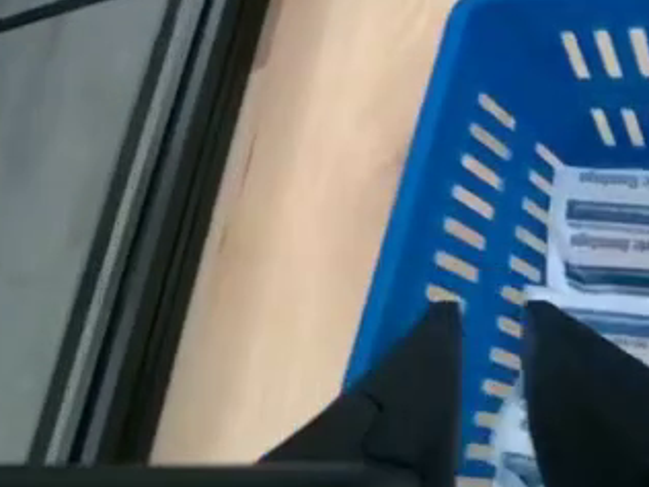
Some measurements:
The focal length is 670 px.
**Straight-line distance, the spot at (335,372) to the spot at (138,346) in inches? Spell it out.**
three inches

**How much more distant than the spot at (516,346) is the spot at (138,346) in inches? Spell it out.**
three inches

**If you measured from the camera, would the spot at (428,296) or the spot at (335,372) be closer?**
the spot at (428,296)

